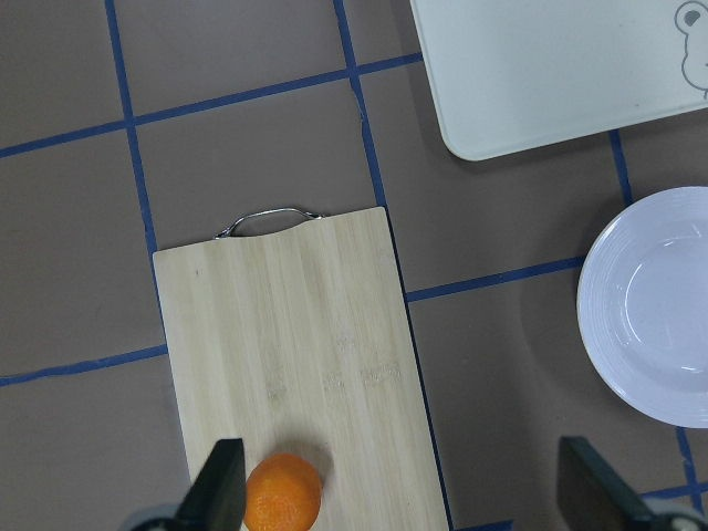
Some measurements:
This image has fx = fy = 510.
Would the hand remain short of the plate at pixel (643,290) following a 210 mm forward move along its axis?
Yes.

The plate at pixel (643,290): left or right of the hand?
Pretty sure it's right.

